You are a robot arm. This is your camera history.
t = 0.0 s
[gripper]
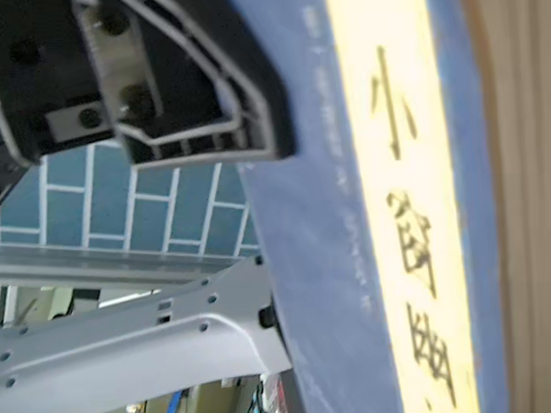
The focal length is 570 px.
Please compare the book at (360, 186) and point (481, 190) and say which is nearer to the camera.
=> Point (481, 190).
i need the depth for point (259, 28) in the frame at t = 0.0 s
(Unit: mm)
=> 112 mm.
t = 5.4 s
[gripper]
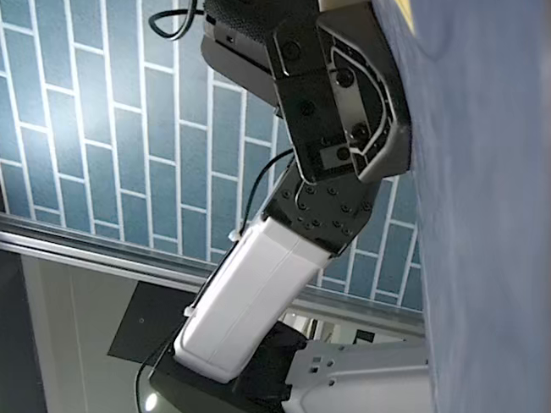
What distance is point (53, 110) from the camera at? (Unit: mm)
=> 864 mm.
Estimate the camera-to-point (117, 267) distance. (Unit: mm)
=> 938 mm.
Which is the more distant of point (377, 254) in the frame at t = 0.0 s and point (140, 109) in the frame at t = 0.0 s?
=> Point (140, 109) in the frame at t = 0.0 s.
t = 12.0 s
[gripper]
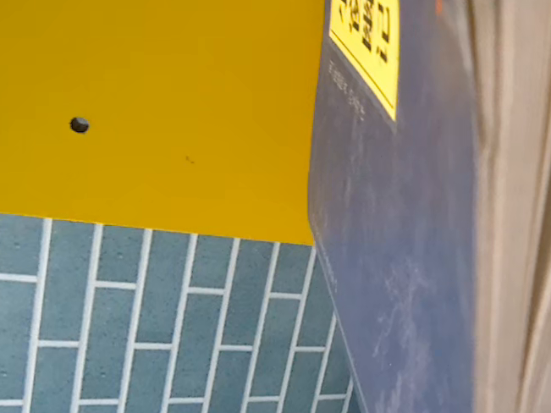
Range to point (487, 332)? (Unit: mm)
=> 71 mm.
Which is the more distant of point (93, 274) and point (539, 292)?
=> Point (93, 274).
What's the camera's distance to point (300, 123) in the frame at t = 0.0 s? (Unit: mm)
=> 110 mm.
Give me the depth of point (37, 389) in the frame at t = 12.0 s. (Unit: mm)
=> 684 mm.
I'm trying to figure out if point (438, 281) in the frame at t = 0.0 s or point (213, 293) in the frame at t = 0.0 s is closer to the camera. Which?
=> Point (438, 281) in the frame at t = 0.0 s.
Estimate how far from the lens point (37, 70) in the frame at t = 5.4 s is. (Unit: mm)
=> 838 mm.
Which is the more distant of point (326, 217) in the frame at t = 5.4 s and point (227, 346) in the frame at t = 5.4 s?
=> Point (227, 346) in the frame at t = 5.4 s.
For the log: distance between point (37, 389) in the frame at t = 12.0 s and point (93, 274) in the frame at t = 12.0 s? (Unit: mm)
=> 124 mm.
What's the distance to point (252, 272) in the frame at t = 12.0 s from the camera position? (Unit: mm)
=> 672 mm.
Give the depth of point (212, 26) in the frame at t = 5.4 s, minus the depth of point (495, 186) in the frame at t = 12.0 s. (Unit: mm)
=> 246 mm.
